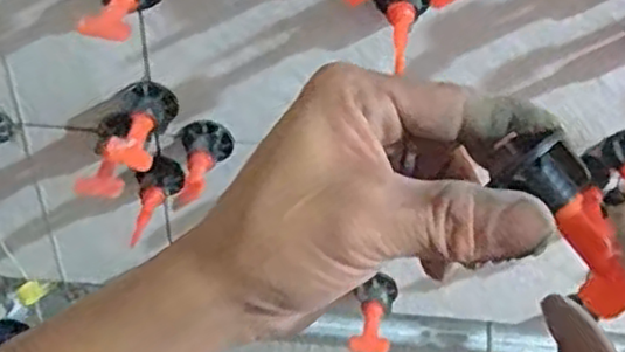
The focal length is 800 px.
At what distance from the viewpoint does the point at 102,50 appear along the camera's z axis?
482mm

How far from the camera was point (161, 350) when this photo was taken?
0.274m

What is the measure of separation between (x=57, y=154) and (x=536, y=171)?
1.289 feet

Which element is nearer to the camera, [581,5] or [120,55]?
[581,5]

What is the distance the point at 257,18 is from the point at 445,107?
0.719 ft

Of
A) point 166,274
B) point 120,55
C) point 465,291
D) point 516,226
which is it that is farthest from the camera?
point 465,291

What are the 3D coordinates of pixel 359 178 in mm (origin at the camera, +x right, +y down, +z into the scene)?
(15, 1, 251)

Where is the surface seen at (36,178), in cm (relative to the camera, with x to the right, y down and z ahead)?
(-18.5, 0.1, 56.4)

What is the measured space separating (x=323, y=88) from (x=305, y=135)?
1.9 cm

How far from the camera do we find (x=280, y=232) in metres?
0.247

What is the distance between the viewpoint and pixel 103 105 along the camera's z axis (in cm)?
51.0

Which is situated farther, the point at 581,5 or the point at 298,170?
the point at 581,5

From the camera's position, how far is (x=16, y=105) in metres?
0.522

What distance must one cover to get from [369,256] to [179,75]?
0.273 metres

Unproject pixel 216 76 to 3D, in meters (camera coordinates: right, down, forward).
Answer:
(-0.057, -0.060, 0.483)

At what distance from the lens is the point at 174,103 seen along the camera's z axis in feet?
1.634

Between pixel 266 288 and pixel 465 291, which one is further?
pixel 465 291

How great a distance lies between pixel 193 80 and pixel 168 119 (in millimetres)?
33

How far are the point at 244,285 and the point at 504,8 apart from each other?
0.252 metres

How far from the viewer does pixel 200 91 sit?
492mm

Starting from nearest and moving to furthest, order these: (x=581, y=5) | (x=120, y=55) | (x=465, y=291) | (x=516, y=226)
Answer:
1. (x=516, y=226)
2. (x=581, y=5)
3. (x=120, y=55)
4. (x=465, y=291)

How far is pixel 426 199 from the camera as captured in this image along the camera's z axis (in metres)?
0.243

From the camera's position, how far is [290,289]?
0.821ft
